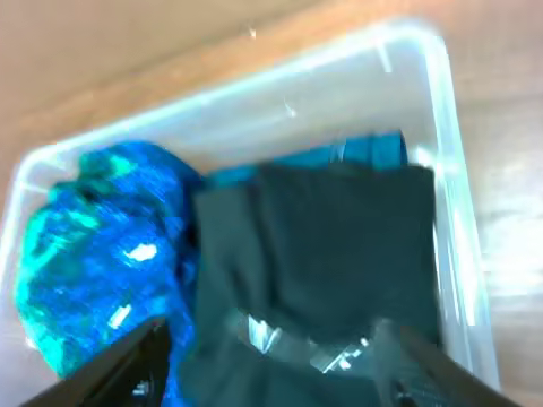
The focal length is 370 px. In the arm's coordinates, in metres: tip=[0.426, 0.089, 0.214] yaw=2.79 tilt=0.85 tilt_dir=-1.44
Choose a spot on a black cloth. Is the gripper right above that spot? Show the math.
Black cloth: pixel (320, 249)
Going straight down, the gripper lands at: (405, 323)
Error right in the picture ≈ -0.039 m
Error up in the picture ≈ 0.048 m
Picture right, in the arm's axes = (cos(yaw), sin(yaw)) = (cos(2.79), sin(2.79)) = (-0.939, 0.344)
Picture up, in the arm's axes = (-sin(yaw), cos(yaw)) = (-0.344, -0.939)
Move = error right × picture right + error up × picture up = -0.039 × (-0.939, 0.344) + 0.048 × (-0.344, -0.939) = (0.020, -0.058) m
Target = tip + move = (0.426, 0.089) + (0.020, -0.058) = (0.446, 0.031) m
Length of the move = √(0.020² + (-0.058)²) = 0.061 m
Lined up (within 0.02 m)? 0.061 ≥ 0.02, so no
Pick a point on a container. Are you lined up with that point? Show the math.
Container: pixel (458, 215)
Going straight down, the gripper lands at: (405, 323)
Error right in the picture ≈ 0.047 m
Error up in the picture ≈ 0.051 m
Picture right, in the arm's axes = (cos(yaw), sin(yaw)) = (cos(2.79), sin(2.79)) = (-0.939, 0.344)
Picture up, in the arm's axes = (-sin(yaw), cos(yaw)) = (-0.344, -0.939)
Move = error right × picture right + error up × picture up = 0.047 × (-0.939, 0.344) + 0.051 × (-0.344, -0.939) = (-0.062, -0.032) m
Target = tip + move = (0.426, 0.089) + (-0.062, -0.032) = (0.364, 0.057) m
Length of the move = √((-0.062)² + (-0.032)²) = 0.070 m
Lined up (within 0.02 m)? 0.070 ≥ 0.02, so no
